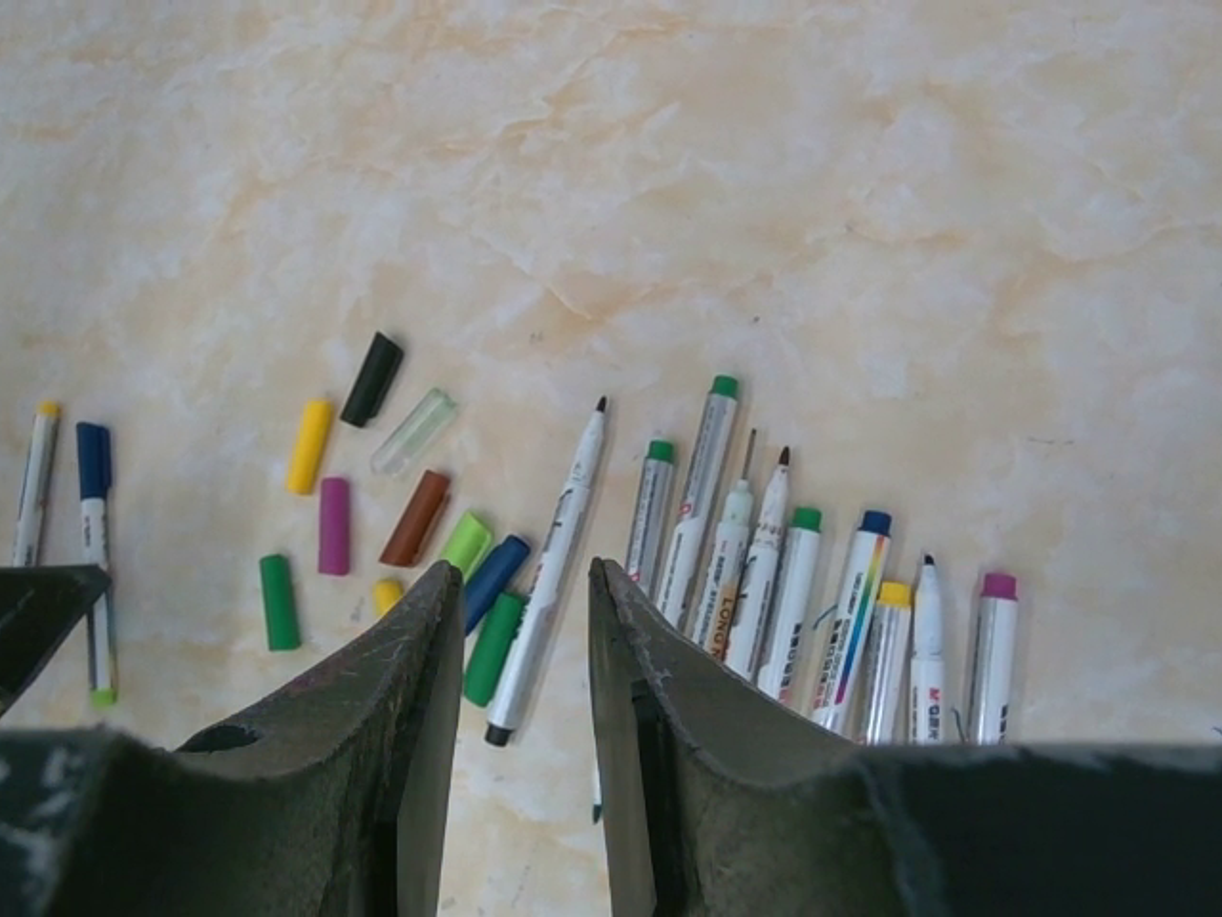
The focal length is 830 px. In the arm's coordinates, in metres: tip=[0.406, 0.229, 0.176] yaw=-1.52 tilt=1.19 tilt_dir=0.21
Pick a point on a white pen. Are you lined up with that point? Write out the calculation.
White pen: at (505, 711)
Where the gripper would land if lowered vertically: (698, 641)
Gap right in the image ≈ -0.070 m
Gap up in the image ≈ -0.023 m
Image right, in the arm's axes = (cos(yaw), sin(yaw)) = (cos(-1.52), sin(-1.52)) = (0.051, -0.999)
Image up, in the arm's axes = (-sin(yaw), cos(yaw)) = (0.999, 0.051)
Move = gap right · image right + gap up · image up = -0.070 · (0.051, -0.999) + (-0.023) · (0.999, 0.051) = (-0.027, 0.069) m
Target = tip + move = (0.406, 0.229) + (-0.027, 0.069) = (0.379, 0.298) m
Length of the move = √((-0.027)² + 0.069²) = 0.074 m
Lined up (within 0.02 m)? 0.074 ≥ 0.02, so no
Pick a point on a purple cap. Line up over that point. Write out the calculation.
Purple cap: at (337, 488)
Where the gripper would land if lowered vertically: (698, 641)
Gap right in the image ≈ -0.147 m
Gap up in the image ≈ 0.067 m
Image right, in the arm's axes = (cos(yaw), sin(yaw)) = (cos(-1.52), sin(-1.52)) = (0.051, -0.999)
Image up, in the arm's axes = (-sin(yaw), cos(yaw)) = (0.999, 0.051)
Move = gap right · image right + gap up · image up = -0.147 · (0.051, -0.999) + 0.067 · (0.999, 0.051) = (0.059, 0.150) m
Target = tip + move = (0.406, 0.229) + (0.059, 0.150) = (0.465, 0.379) m
Length of the move = √(0.059² + 0.150²) = 0.161 m
Lined up before the move (within 0.02 m)? 0.161 ≥ 0.02, so no
